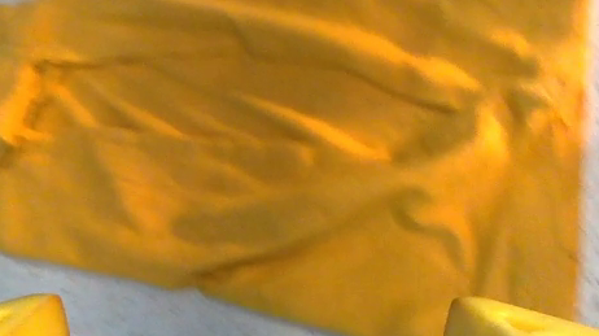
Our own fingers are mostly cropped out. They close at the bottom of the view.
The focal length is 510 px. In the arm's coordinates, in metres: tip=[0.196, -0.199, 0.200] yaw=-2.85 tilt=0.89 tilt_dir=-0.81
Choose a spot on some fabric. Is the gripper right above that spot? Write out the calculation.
Fabric: at (333, 152)
Where the gripper would land: (436, 305)
Error right in the image: about -0.049 m
Error up in the image: about 0.084 m
Image right, in the arm's axes = (cos(yaw), sin(yaw)) = (cos(-2.85), sin(-2.85)) = (-0.958, -0.287)
Image up, in the arm's axes = (-sin(yaw), cos(yaw)) = (0.287, -0.958)
Move = error right * image right + error up * image up = -0.049 * (-0.958, -0.287) + 0.084 * (0.287, -0.958) = (0.071, -0.066) m
Target = tip + move = (0.196, -0.199) + (0.071, -0.066) = (0.267, -0.265) m
Length of the move = sqrt(0.071^2 + (-0.066)^2) = 0.097 m
Lined up (within 0.02 m)? 0.097 >= 0.02, so no
